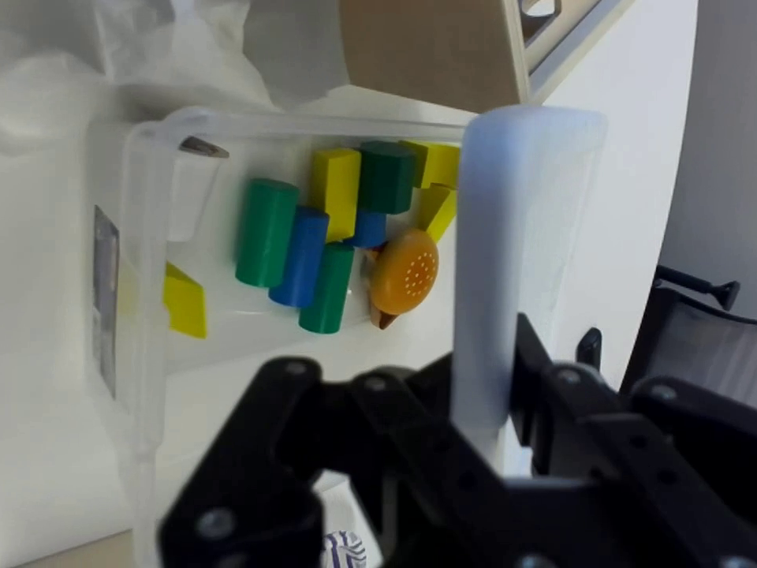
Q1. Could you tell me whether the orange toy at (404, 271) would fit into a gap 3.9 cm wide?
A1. Nope.

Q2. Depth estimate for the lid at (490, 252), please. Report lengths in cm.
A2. I'd say 13.1 cm.

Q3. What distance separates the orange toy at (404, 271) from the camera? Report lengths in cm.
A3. 46.6 cm or so.

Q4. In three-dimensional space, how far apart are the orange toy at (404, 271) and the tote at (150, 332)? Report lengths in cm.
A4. roughly 23.6 cm

